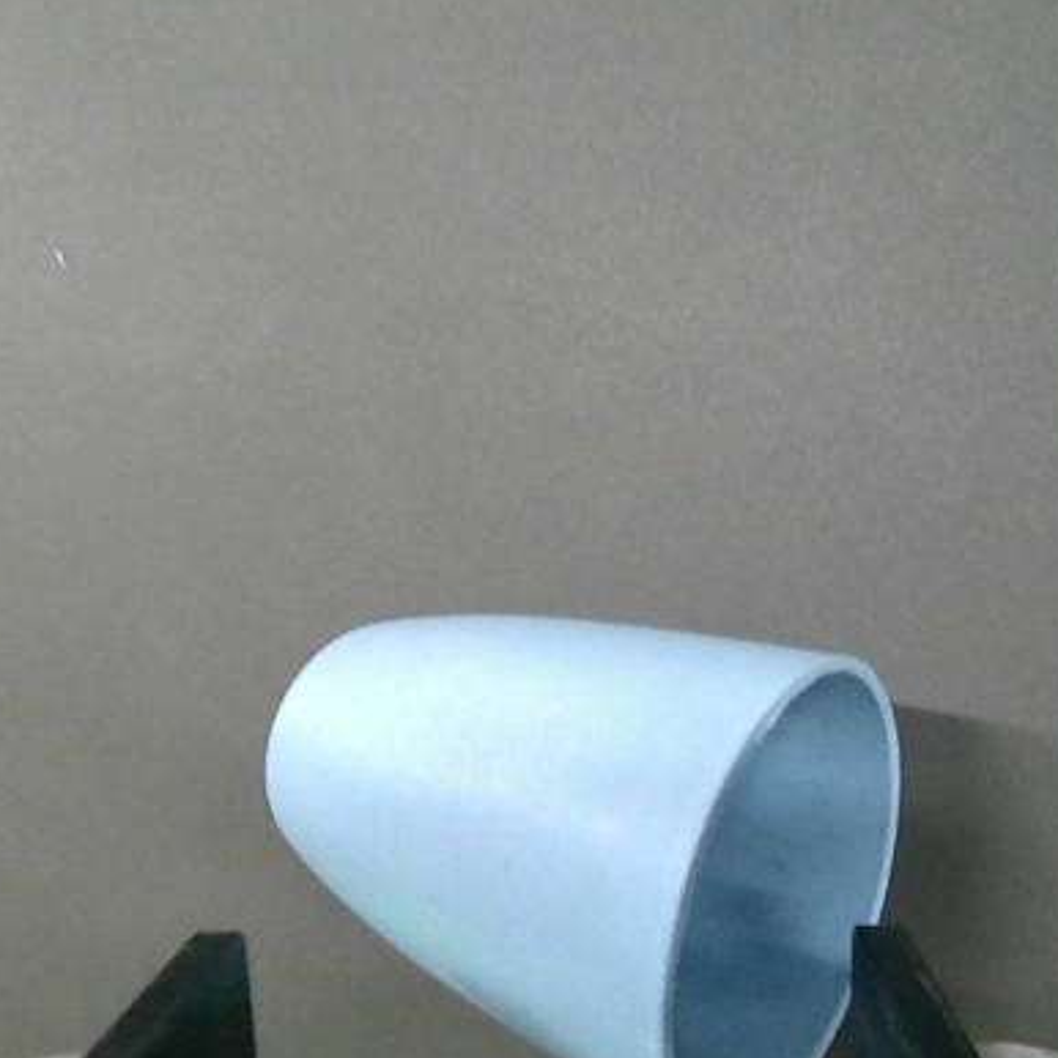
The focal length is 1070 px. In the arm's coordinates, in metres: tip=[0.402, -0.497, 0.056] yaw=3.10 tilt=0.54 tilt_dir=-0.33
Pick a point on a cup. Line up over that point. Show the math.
Cup: at (623, 831)
Where the gripper would land: (555, 1000)
Offset right in the picture ≈ 0.020 m
Offset up in the picture ≈ 0.029 m
Picture right, in the arm's axes = (cos(yaw), sin(yaw)) = (cos(3.10), sin(3.10)) = (-0.999, 0.042)
Picture up, in the arm's axes = (-sin(yaw), cos(yaw)) = (-0.042, -0.999)
Move = offset right · picture right + offset up · picture up = 0.020 · (-0.999, 0.042) + 0.029 · (-0.042, -0.999) = (-0.021, -0.028) m
New position = tip + move = (0.402, -0.497) + (-0.021, -0.028) = (0.381, -0.525) m
Distance to move = √((-0.021)² + (-0.028)²) = 0.035 m
Lined up before moving (within 0.02 m)? 0.035 ≥ 0.02, so no
